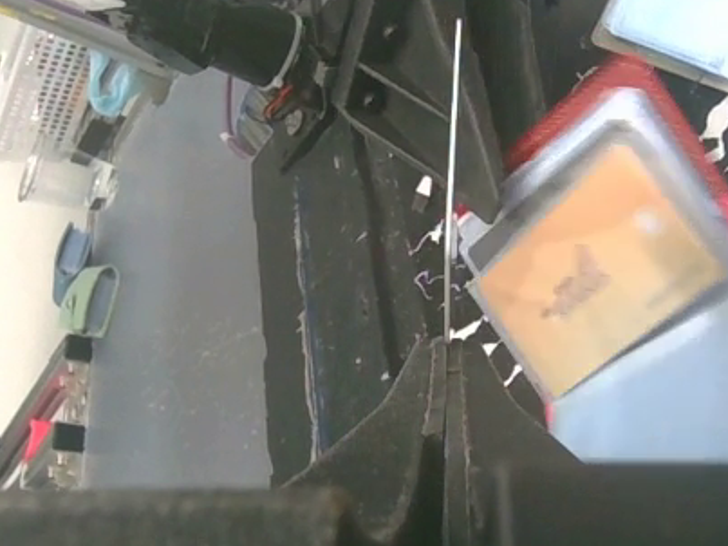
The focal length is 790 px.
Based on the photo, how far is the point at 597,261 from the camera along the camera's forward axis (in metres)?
0.261

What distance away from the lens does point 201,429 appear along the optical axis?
1.928 ft

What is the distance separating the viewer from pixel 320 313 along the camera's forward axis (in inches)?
19.01

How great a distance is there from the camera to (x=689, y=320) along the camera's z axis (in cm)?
23.4

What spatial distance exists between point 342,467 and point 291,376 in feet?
1.325

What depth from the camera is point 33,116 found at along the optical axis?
3.682 feet

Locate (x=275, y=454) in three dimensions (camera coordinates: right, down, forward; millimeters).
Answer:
(-51, 108, 478)

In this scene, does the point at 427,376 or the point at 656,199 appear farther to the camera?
the point at 656,199

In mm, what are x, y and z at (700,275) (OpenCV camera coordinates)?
(105, 1, 234)

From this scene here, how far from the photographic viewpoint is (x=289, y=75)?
0.580 metres

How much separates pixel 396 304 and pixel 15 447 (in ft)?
2.450

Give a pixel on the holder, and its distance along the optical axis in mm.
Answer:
(669, 393), 235 mm

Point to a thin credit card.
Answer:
[454, 176]

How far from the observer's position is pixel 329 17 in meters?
0.317

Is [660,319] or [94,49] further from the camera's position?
[94,49]

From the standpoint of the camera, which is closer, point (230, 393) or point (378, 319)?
point (378, 319)

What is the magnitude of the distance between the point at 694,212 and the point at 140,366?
24.05 inches

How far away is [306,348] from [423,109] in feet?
0.724

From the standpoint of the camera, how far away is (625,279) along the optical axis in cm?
25.2
